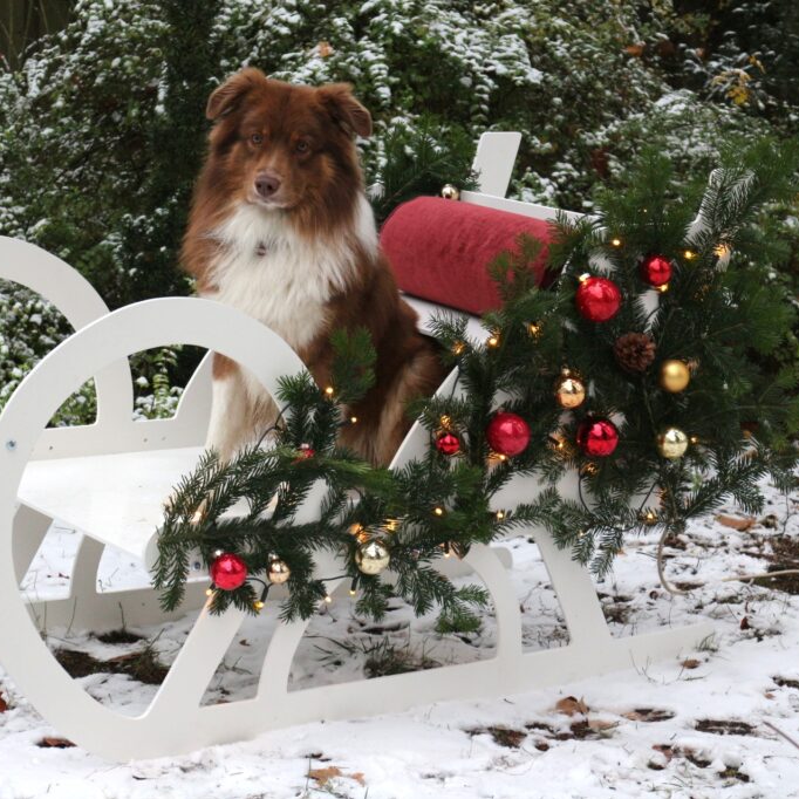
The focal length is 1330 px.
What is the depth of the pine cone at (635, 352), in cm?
294.7
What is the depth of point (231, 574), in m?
2.635
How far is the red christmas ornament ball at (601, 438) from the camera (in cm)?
293.4
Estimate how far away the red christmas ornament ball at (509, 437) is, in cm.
286.7
